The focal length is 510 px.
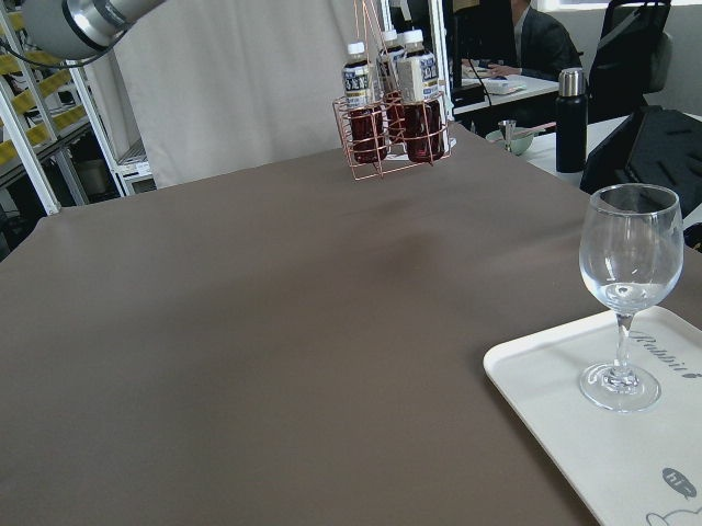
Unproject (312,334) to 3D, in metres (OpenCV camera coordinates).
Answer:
(-0.053, 0.097, 0.672)

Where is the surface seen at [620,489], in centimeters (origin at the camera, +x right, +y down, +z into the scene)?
(21.2, 18.1, 40.0)

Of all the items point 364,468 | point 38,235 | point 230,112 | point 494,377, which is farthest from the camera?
point 230,112

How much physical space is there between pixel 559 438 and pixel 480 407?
79 mm

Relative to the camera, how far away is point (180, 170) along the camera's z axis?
2057 millimetres

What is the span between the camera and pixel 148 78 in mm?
1912

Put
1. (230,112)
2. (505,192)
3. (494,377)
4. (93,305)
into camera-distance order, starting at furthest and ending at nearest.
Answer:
(230,112)
(505,192)
(93,305)
(494,377)

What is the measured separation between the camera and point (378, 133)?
823 millimetres

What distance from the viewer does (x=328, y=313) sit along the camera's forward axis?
2.334 ft

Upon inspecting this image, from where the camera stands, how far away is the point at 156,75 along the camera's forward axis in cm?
191.1

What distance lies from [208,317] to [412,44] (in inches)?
20.01

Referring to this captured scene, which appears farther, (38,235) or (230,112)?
(230,112)

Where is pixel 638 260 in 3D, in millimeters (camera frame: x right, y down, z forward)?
(224, -1, 396)

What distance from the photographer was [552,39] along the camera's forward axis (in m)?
2.52

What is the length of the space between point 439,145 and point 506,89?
5.399 feet

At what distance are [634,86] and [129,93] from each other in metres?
2.50

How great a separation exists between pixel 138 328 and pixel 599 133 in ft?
4.42

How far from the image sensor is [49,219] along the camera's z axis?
1.42 metres

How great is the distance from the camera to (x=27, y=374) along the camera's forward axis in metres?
0.72

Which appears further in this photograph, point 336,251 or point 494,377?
point 336,251

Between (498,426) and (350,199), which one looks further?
(350,199)

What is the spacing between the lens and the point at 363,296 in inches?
28.99

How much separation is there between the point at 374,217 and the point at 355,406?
0.51 m
